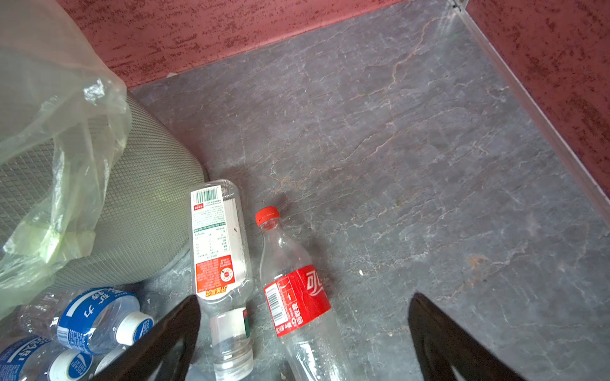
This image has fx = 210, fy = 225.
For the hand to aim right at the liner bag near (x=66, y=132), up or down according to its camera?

up

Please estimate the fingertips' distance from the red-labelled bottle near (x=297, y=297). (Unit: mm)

129 millimetres

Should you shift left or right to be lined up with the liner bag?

left

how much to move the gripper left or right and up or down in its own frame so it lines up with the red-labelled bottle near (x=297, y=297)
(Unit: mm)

left: 2 millimetres; down: 101 millimetres

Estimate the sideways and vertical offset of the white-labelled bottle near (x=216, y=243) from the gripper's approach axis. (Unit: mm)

left: 94 millimetres; down: 79 millimetres

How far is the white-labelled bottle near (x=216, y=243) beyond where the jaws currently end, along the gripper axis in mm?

129 millimetres

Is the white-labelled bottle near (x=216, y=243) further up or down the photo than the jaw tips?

up

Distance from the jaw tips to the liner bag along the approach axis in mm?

81 millimetres

